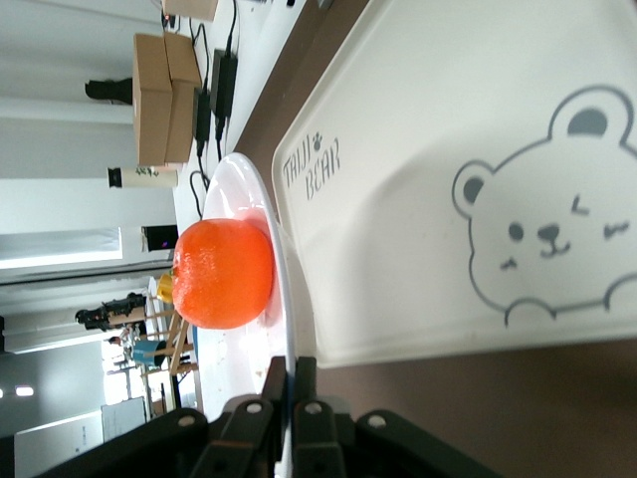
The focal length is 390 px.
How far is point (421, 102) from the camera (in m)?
0.266
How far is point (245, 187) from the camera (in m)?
0.235
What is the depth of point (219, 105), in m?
0.683
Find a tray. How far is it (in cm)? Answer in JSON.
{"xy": [454, 166], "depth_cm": 24.5}
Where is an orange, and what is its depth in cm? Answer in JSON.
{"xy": [224, 261], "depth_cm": 22.1}
